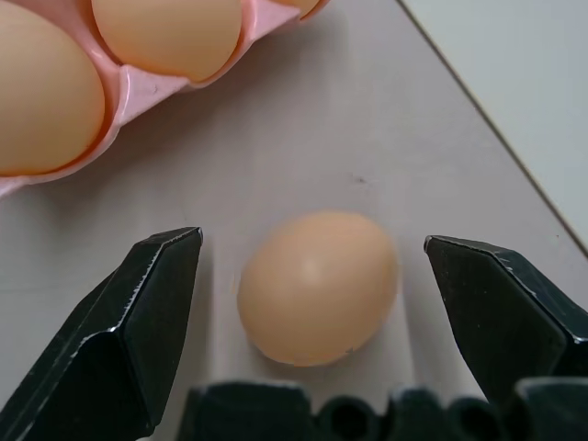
Calculate the distance from the surface at (27, 265) to the surface at (227, 267). I need it in centimeters.
Answer:
~5.5 cm.
Identify the one closer to the camera: the surface at (330, 98) or the surface at (27, 265).
Answer:
The surface at (27, 265).
I need to know if the surface at (339, 346) is closer than 7 cm to the camera. Yes or no?
Answer:
No.
closer to camera: the surface at (318, 343) or the surface at (227, 267)?
Answer:
The surface at (318, 343).
How far off is the surface at (261, 22) from whoever took this picture, in centimeters?
Answer:
~11.1 cm.
Is the surface at (491, 152) at less than 7.7 cm from the camera? Yes or no?
Answer:
No.
How distant is the surface at (339, 346) from the surface at (491, 152), in centimeters?
Answer:
~10.8 cm.
